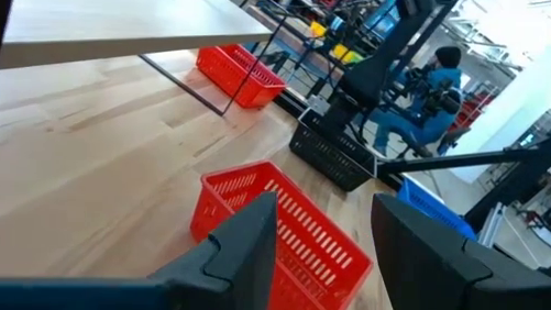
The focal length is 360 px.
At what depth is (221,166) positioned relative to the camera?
0.44 m

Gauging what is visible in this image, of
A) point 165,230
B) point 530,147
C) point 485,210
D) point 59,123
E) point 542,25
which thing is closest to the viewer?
point 165,230

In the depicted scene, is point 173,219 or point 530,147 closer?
point 173,219

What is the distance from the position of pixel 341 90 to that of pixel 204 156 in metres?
0.40

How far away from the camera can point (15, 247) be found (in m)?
0.24

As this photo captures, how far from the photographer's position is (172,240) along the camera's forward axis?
1.014 feet

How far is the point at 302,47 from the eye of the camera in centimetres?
185.1

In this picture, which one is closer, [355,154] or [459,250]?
[459,250]

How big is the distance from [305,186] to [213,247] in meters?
0.46

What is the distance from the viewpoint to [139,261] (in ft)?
0.91

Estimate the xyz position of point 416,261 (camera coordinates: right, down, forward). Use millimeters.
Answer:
(30, 23, 75)

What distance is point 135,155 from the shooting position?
0.37 m

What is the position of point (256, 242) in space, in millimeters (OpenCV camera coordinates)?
(-4, 18, 73)

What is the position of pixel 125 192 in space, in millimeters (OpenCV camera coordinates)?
(-132, 33, 323)

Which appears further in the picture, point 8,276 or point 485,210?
point 485,210

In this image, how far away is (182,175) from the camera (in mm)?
385

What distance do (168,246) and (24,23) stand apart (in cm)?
19.9

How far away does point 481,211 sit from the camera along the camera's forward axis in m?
0.74

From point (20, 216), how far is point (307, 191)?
0.35m

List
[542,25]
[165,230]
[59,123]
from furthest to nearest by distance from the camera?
[542,25]
[59,123]
[165,230]

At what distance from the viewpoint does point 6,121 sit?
12.22 inches

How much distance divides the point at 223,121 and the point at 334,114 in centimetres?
28.6

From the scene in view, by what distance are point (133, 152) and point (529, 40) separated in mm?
4218
